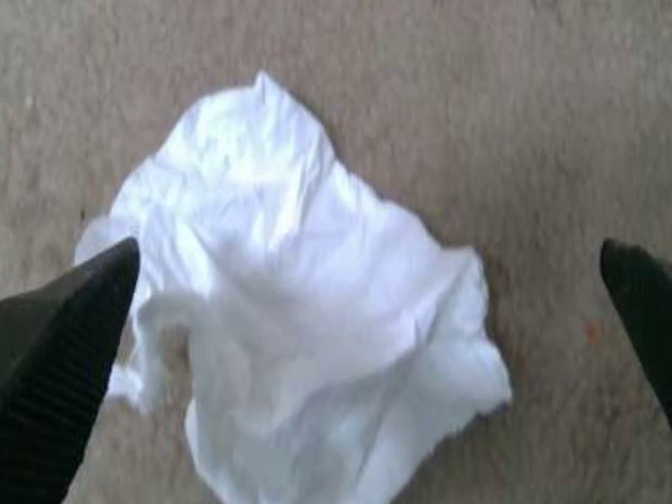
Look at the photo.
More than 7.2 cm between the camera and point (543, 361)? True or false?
True.
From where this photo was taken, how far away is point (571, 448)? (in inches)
5.9 in.
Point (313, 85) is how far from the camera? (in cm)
15.8 cm.
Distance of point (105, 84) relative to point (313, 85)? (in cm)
6.6 cm.
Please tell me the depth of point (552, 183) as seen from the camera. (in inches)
6.0 in.
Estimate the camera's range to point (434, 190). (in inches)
6.1 in.
